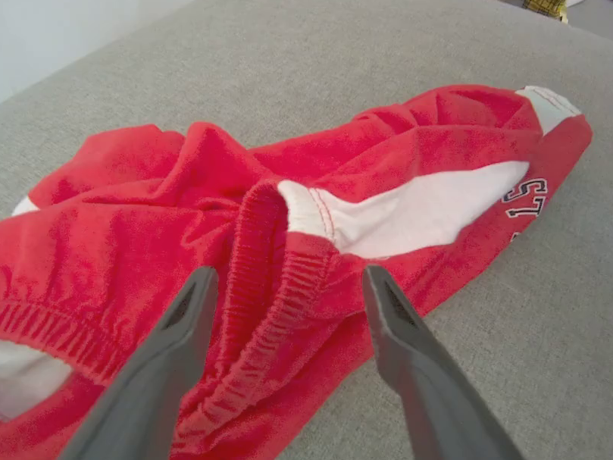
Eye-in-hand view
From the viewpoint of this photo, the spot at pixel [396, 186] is 165 mm away.
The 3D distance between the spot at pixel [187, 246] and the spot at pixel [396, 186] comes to 91 mm.
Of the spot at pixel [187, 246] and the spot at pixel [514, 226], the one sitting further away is the spot at pixel [514, 226].
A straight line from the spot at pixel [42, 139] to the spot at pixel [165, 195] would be 144 mm long.
